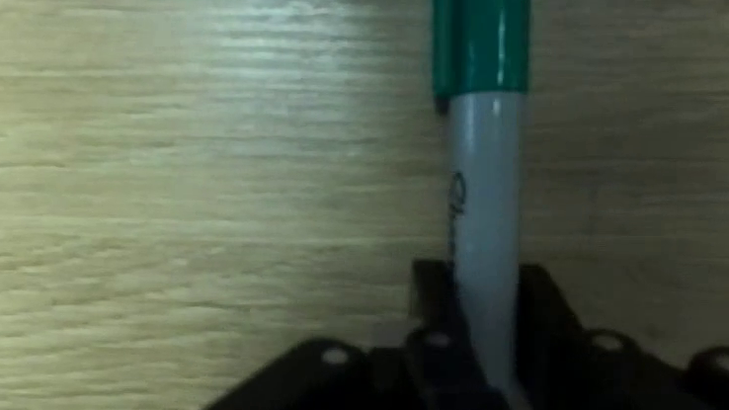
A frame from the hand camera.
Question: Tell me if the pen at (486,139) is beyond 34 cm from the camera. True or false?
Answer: False

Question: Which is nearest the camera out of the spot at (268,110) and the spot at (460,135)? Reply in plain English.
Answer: The spot at (460,135) is nearer.

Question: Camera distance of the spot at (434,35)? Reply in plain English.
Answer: That's 16.9 cm.

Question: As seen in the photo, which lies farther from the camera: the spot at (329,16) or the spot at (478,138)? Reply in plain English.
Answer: The spot at (329,16) sits farther back.

